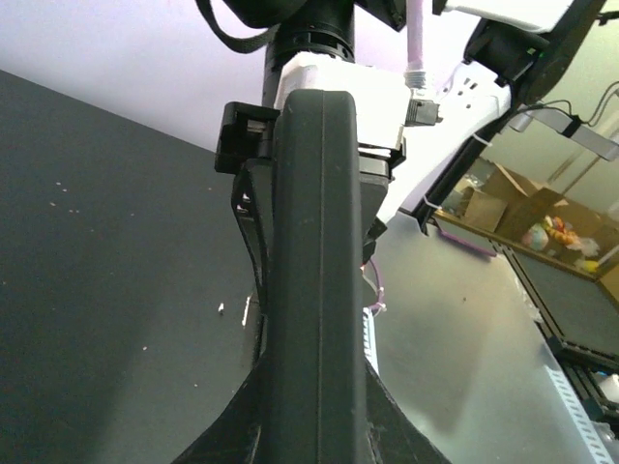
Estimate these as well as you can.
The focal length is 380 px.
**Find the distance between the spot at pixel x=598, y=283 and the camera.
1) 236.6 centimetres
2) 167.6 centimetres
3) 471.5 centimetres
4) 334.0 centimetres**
4

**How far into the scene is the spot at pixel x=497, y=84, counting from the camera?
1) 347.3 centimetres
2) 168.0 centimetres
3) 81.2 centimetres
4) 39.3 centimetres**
4

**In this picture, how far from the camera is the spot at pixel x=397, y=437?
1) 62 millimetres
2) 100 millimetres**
1

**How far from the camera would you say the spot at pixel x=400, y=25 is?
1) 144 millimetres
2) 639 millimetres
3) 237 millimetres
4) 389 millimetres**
3

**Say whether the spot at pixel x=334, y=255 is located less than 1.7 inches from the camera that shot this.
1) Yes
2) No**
2

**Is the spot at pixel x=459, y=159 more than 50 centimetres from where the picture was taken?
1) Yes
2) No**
1

